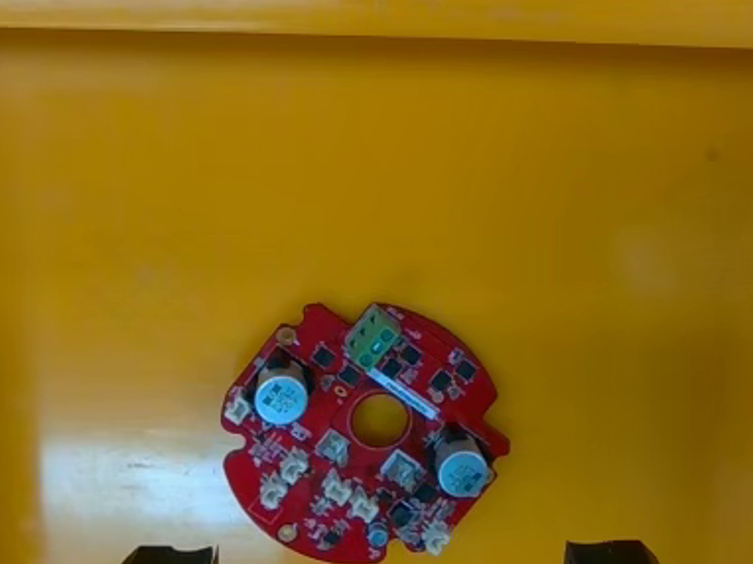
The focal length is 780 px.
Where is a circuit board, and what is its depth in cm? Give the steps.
Location: (363, 458)
Opposite edges: (282, 543), (440, 327)
Apparent size = √((440 - 282)² + (543 - 327)²) = 268 px
Physical size ≈ 9.0 cm
Depth = focal length × physical size / apparent size = 780 × 9.0 / 268 = 26.2 cm
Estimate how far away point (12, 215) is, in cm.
23.8
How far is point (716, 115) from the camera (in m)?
0.234
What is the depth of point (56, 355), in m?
0.253
